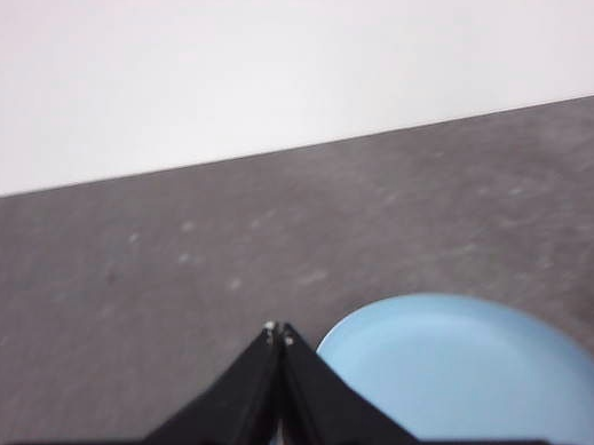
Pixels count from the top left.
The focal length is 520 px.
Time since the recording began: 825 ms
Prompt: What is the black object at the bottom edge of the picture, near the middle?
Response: It looks like the tip of the gripper that the camera is mounted on.

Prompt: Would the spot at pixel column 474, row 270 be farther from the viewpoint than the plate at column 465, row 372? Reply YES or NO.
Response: YES.

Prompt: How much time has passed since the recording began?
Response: 825 ms

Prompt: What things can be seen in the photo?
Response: A light blue plate or shallow bowl, a dark speckled surface, a plain white background and a black gripper part.

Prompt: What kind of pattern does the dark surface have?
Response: Scattered pale speckles

